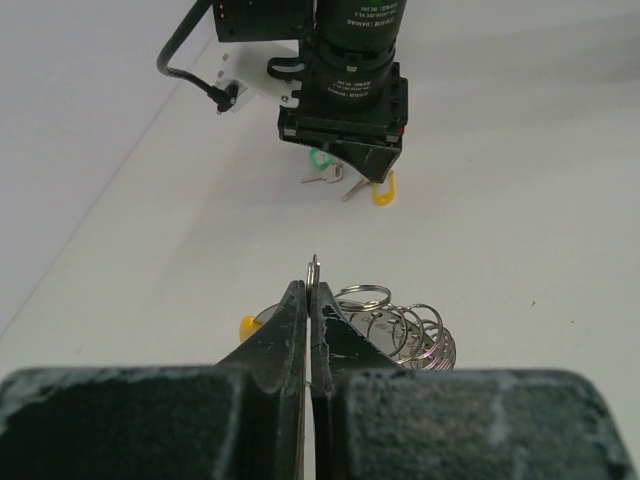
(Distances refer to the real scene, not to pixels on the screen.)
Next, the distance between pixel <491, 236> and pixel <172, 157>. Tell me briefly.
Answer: They're about 482 mm apart.
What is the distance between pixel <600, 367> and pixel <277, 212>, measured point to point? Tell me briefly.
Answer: Best guess: 324 mm.
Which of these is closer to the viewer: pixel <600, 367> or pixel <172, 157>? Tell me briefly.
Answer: Pixel <600, 367> is nearer the lens.
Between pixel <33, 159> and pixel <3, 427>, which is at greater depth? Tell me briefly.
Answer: That would be pixel <33, 159>.
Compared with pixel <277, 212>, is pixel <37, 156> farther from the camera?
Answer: Yep
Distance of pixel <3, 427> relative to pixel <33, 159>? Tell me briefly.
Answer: 687 mm or so.
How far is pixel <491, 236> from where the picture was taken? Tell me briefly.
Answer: Roughly 349 mm.
